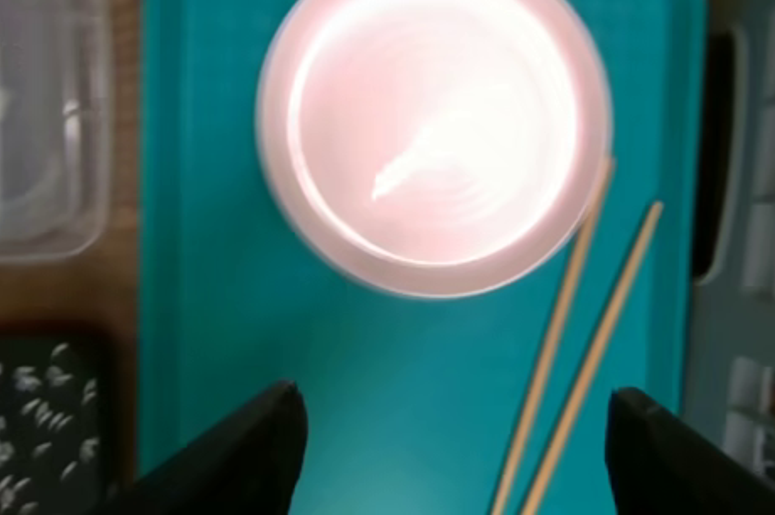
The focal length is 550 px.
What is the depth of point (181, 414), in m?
0.289
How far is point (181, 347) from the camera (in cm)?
28.7
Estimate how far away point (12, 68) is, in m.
0.259
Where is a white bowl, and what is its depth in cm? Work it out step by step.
Position in the image: (435, 93)
Edges: (258, 117), (609, 117)
Size in the image = 609 - 258 = 351 px
Actual size ≈ 18.9 cm
Distance = focal length * actual size / size in the image = 550 * 18.9 / 351 = 29.6 cm
